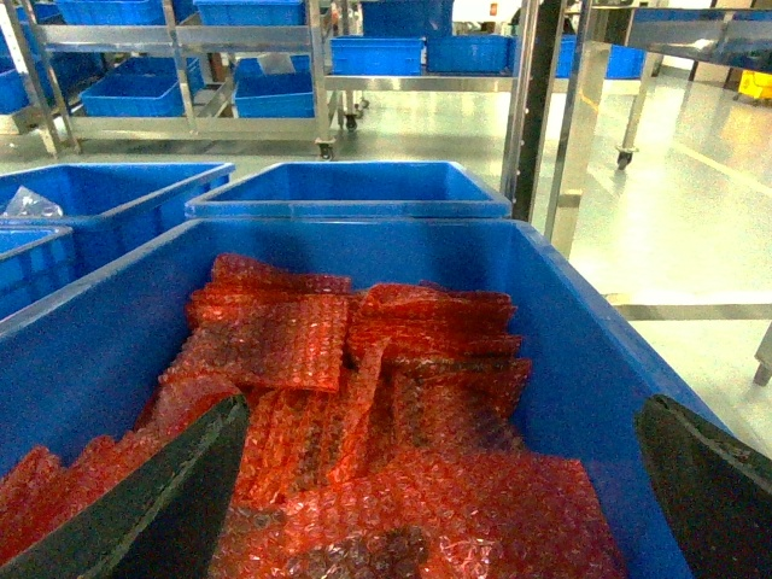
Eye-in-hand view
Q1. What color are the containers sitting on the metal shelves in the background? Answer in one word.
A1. Blue

Q2. How far sideways must you move the gripper to be aligned with the red wrap @ (314, 349)?
A2. Just about 3.0 inches left.

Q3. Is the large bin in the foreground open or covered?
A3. The large bin is open at the top.

Q4. What's the along-axis gap between the gripper tips and the red wrap @ (314, 349)?
A4. About 9.1 inches.

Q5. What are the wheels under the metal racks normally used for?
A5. They let the racks be rolled around the floor.

